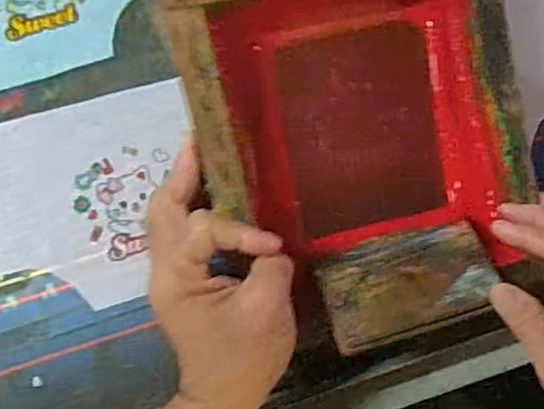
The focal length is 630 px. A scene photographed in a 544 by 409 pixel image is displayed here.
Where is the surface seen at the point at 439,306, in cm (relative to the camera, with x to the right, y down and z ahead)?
(11.5, 6.9, 41.7)

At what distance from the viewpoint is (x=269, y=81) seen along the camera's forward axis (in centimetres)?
48.4

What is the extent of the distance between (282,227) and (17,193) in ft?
0.680

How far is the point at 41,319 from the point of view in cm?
52.6

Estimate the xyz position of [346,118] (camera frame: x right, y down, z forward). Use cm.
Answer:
(6.0, -6.4, 49.4)

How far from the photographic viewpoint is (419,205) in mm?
491

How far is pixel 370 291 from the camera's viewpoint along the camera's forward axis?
1.433 feet

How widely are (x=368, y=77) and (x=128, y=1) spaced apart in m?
0.205

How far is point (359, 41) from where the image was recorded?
48.9 cm

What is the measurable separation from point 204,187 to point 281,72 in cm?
10.8

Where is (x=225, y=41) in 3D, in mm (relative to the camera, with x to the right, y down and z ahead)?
(-27, -110, 470)

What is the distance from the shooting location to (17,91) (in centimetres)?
55.6

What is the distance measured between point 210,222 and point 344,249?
10.5 cm

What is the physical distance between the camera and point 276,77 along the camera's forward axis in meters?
0.486

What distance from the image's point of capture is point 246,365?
396mm

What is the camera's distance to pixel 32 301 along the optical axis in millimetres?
527
